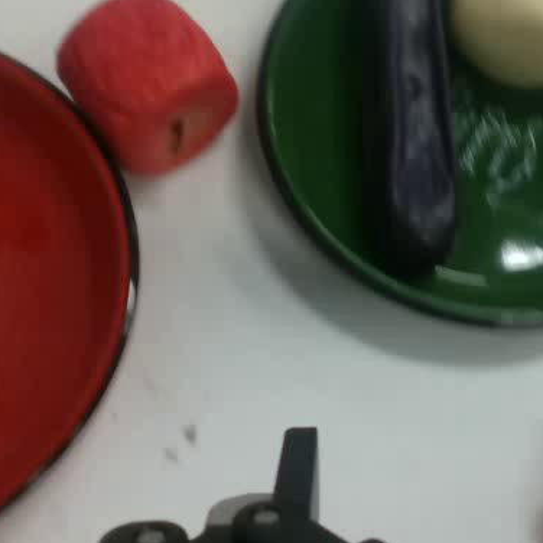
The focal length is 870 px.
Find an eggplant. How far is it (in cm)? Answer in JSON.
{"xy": [412, 65], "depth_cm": 38.9}
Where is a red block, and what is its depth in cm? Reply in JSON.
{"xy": [139, 65], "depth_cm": 36.8}
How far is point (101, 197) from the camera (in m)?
0.38
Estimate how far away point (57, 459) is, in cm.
33.8
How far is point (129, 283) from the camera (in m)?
0.36
